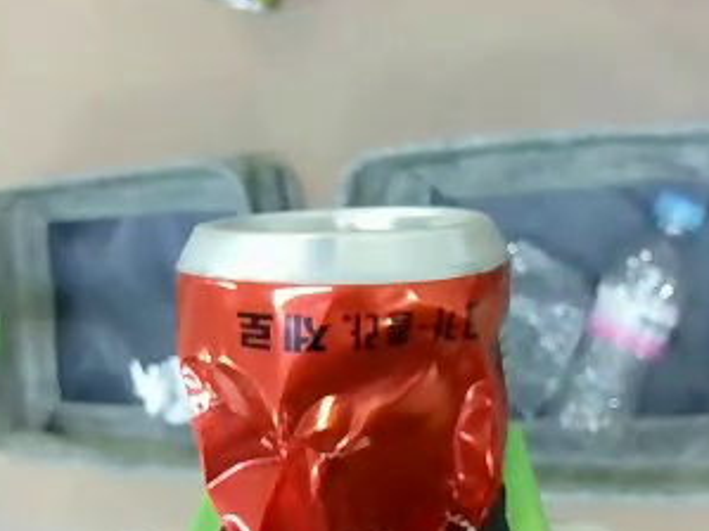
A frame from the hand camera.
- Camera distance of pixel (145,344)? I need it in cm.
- approximately 69.7 cm
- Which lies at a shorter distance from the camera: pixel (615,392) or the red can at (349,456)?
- the red can at (349,456)
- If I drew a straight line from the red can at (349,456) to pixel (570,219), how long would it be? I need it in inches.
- approximately 18.8 in
